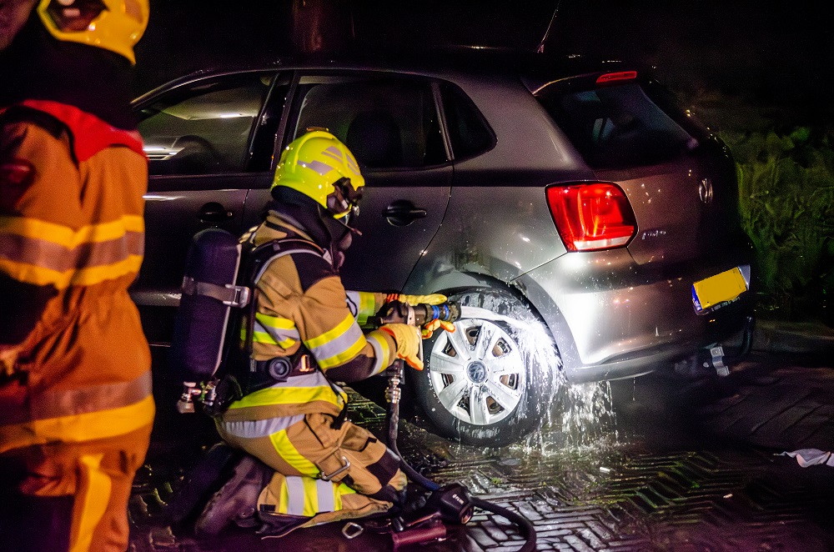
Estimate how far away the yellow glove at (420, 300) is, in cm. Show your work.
Endpoints: (385, 299), (447, 299)
Real size ≈ 28.0 cm
Size in the image = 447 - 385 = 62 px
Focal length ≈ 850 px
Distance from the camera = focal length * real size / size in the image = 850 * 28.0 / 62 = 383.9 cm
